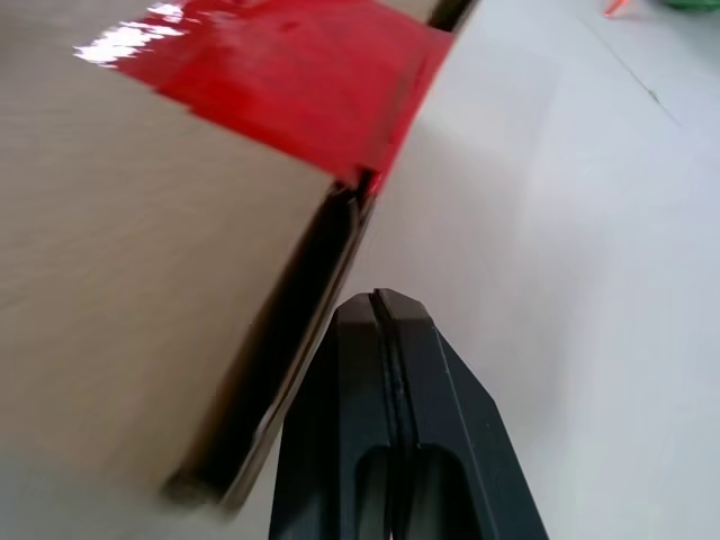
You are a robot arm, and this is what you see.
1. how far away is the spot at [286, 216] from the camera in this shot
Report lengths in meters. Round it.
0.07 m
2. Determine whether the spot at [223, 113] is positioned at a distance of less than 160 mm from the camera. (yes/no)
yes
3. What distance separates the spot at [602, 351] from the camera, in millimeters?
143 mm
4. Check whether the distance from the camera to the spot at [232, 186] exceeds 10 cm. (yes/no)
no
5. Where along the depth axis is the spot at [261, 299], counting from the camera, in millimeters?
60 mm
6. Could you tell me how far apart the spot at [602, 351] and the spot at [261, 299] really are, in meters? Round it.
0.13 m
